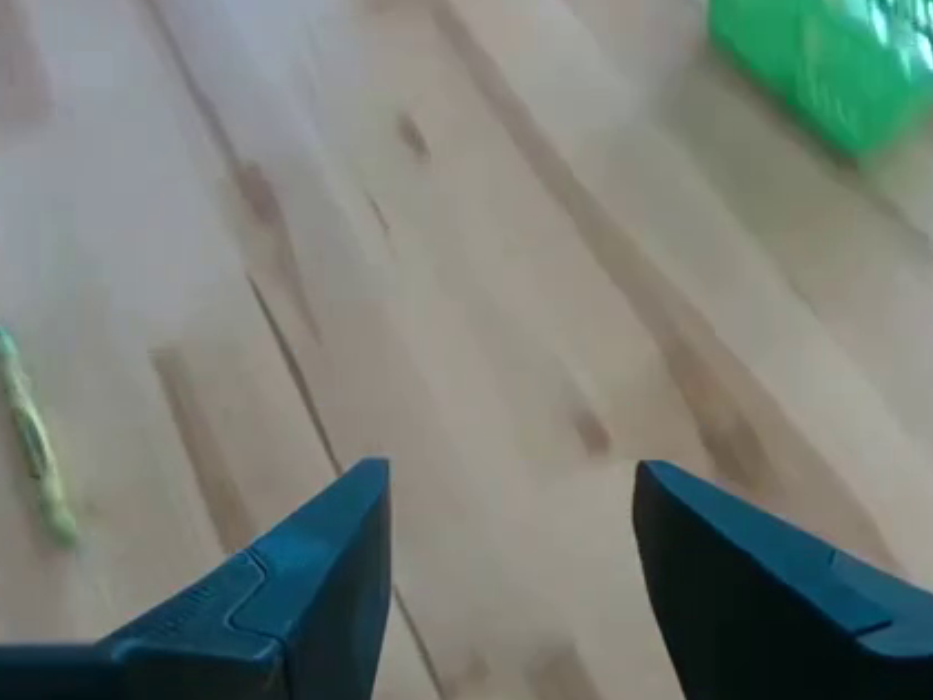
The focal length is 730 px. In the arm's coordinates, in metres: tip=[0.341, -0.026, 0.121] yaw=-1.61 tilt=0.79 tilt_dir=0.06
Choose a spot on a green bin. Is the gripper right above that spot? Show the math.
Green bin: at (863, 47)
Where the gripper would land: (537, 604)
Gap right in the image ≈ 0.116 m
Gap up in the image ≈ 0.173 m
Image right, in the arm's axes = (cos(yaw), sin(yaw)) = (cos(-1.61), sin(-1.61)) = (-0.039, -0.999)
Image up, in the arm's axes = (-sin(yaw), cos(yaw)) = (0.999, -0.039)
Move = gap right × image right + gap up × image up = 0.116 × (-0.039, -0.999) + 0.173 × (0.999, -0.039) = (0.168, -0.123) m
New position = tip + move = (0.341, -0.026) + (0.168, -0.123) = (0.509, -0.149) m
Length of the move = √(0.168² + (-0.123)²) = 0.208 m
Lined up (within 0.02 m)? 0.208 ≥ 0.02, so no
